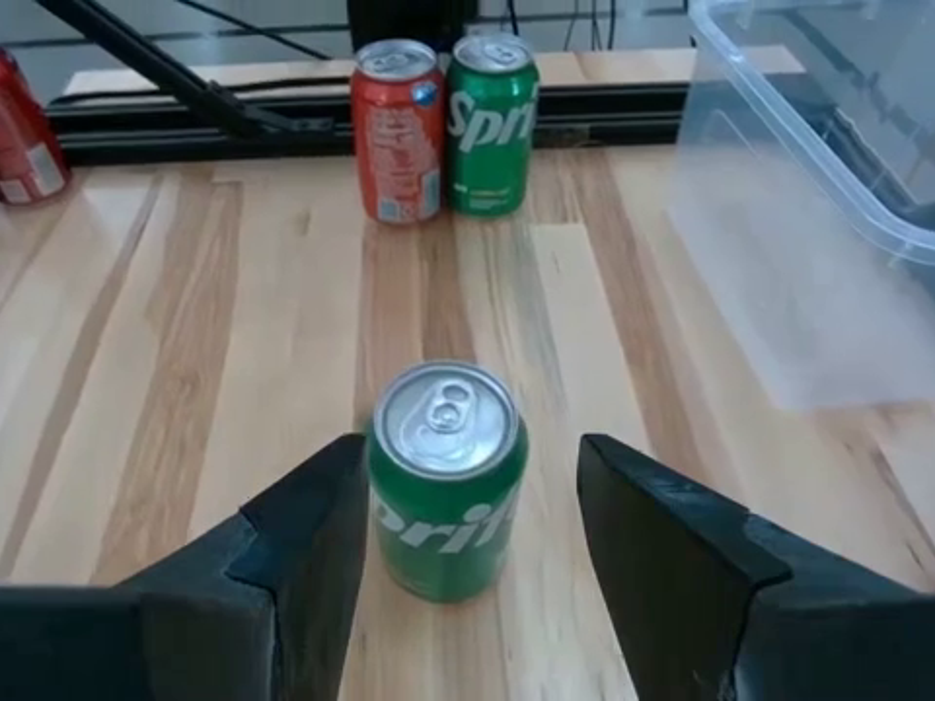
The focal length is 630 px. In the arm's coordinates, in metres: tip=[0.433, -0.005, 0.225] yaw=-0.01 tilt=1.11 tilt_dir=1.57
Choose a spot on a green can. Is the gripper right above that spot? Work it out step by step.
Green can: at (447, 483)
Going straight down, the gripper lands: below the picture
Error right in the picture ≈ -0.001 m
Error up in the picture ≈ 0.058 m
Picture right, in the arm's axes = (cos(yaw), sin(yaw)) = (cos(-0.01), sin(-0.01)) = (1.000, -0.010)
Picture up, in the arm's axes = (-sin(yaw), cos(yaw)) = (0.010, 1.000)
Move = error right · picture right + error up · picture up = -0.001 · (1.000, -0.010) + 0.058 · (0.010, 1.000) = (0.000, 0.058) m
Target = tip + move = (0.433, -0.005) + (0.000, 0.058) = (0.433, 0.053) m
Distance to move = √(0.000² + 0.058²) = 0.058 m
Lined up (within 0.02 m)? 0.058 ≥ 0.02, so no
